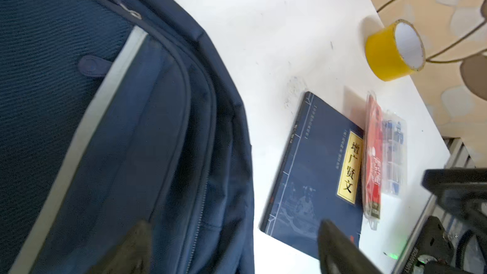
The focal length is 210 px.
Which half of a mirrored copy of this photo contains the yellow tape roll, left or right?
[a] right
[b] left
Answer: b
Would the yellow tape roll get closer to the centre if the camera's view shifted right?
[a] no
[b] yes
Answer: b
